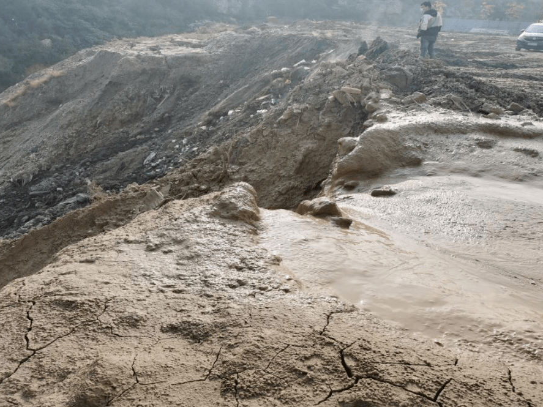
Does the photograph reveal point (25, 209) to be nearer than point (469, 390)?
No

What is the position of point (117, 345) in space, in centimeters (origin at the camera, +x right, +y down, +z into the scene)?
(-75, 69, 208)

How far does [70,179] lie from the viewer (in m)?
10.1

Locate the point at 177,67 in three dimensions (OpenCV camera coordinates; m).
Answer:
(-3.10, -4.53, 14.14)

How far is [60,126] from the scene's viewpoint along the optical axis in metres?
12.0

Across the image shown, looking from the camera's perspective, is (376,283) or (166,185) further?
(166,185)

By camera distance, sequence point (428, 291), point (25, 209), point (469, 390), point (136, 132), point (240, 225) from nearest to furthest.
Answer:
point (469, 390)
point (428, 291)
point (240, 225)
point (25, 209)
point (136, 132)

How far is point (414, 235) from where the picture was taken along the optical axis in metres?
3.76

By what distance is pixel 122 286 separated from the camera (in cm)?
254

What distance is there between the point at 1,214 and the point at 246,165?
588 cm

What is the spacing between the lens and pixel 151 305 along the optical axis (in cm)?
237

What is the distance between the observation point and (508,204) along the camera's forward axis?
419 centimetres

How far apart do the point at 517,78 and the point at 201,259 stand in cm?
1103

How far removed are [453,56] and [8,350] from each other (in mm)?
15921

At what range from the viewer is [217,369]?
6.22ft

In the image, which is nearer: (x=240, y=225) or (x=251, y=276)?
(x=251, y=276)

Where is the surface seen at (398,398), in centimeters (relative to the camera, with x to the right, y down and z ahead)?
(50, 77, 168)

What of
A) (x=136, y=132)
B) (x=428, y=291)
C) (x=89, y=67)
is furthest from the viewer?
(x=89, y=67)

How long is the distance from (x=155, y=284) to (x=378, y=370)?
4.61 feet

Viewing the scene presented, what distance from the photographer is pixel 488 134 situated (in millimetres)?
5971

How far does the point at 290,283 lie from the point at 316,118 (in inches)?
212

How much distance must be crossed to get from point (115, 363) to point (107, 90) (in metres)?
12.6

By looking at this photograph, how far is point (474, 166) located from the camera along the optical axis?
518 centimetres
